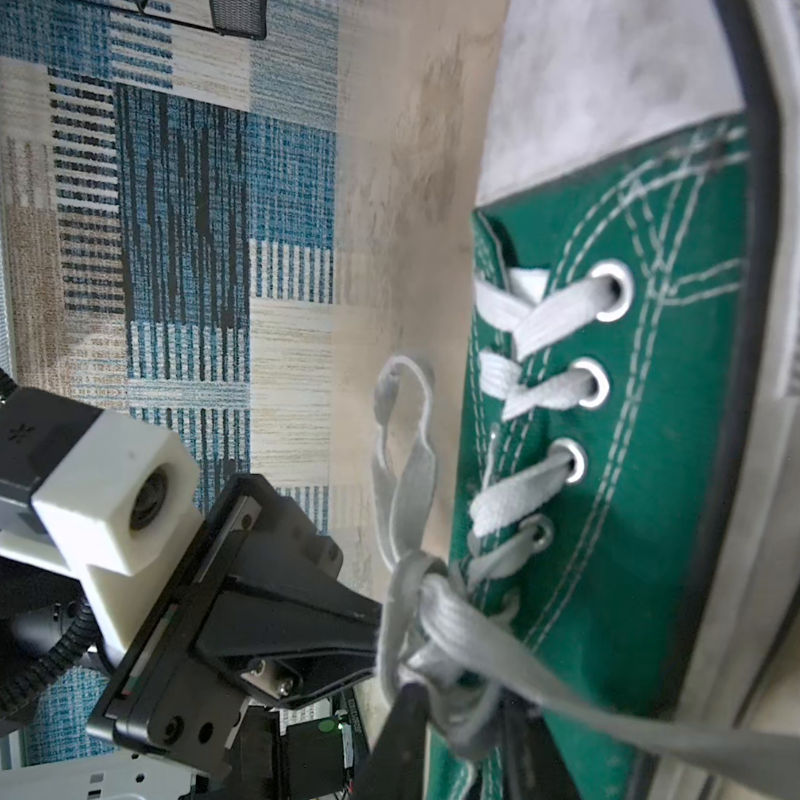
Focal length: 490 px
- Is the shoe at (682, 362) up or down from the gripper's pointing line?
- Up.
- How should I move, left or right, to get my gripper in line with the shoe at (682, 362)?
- Right.
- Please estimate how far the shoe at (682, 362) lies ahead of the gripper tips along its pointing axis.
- Approximately 1.2 centimetres.
